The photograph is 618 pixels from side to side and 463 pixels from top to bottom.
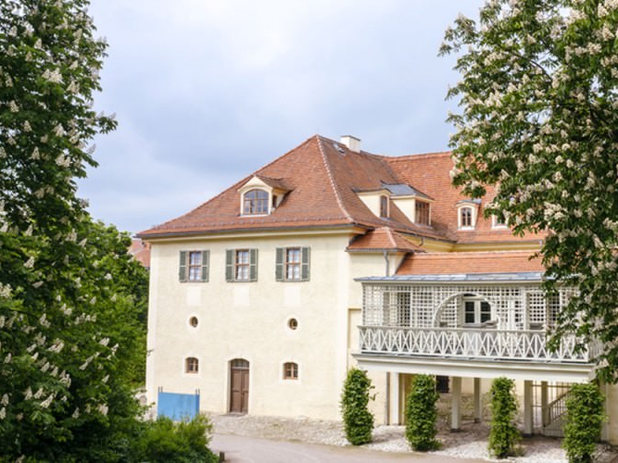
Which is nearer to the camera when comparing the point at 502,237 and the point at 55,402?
the point at 55,402

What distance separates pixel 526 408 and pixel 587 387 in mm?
3336

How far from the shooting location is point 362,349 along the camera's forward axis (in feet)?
80.1

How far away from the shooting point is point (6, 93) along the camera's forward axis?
11.9m

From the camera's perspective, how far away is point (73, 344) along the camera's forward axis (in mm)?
12852

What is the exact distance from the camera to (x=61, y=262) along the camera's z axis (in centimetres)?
1265

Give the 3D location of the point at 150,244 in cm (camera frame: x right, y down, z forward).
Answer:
(-635, 54, 3192)

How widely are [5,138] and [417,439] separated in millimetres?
14829

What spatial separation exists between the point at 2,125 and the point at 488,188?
23.0 meters

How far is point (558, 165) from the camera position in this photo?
10.7m

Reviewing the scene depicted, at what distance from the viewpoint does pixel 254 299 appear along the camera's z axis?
2923cm

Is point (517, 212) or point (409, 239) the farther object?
point (409, 239)

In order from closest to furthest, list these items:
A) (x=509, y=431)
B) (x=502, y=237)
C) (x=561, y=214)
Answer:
(x=561, y=214), (x=509, y=431), (x=502, y=237)

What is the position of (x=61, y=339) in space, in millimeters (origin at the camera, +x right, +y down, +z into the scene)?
(-3871, 1690, 12486)

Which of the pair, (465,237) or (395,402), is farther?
(465,237)

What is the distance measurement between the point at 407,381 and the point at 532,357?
5989 millimetres

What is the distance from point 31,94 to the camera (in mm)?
12063

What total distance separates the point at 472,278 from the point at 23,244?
1471cm

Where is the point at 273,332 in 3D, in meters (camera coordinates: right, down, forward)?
(-1.27, 3.67, 28.68)

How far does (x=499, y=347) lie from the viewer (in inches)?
867

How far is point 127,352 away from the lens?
17685mm

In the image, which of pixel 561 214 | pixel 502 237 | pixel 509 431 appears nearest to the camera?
pixel 561 214

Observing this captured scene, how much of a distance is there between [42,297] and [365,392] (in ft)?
44.7
